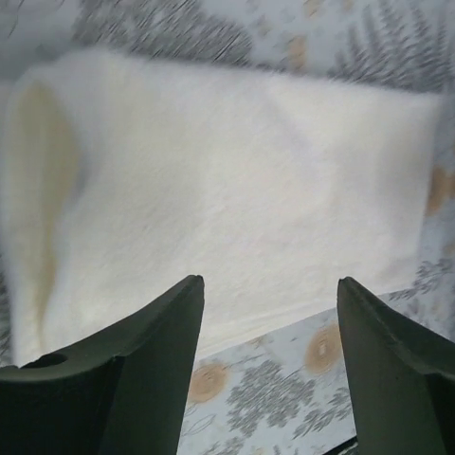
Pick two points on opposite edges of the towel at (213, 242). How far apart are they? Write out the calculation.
Real span ≈ 16.7 cm
Edges: (206, 64), (218, 350)
Apparent span = √((218 - 206)² + (350 - 64)²) = 286 px
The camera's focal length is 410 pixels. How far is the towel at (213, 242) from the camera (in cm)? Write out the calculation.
Distance from the camera = focal length × real span / apparent span = 410 × 16.7 / 286 = 23.9 cm
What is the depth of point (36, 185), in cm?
17.6
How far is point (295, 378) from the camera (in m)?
0.314
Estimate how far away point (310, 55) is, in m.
0.250
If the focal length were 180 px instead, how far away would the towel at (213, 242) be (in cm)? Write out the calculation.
Distance from the camera = focal length × real span / apparent span = 180 × 16.7 / 286 = 10.5 cm
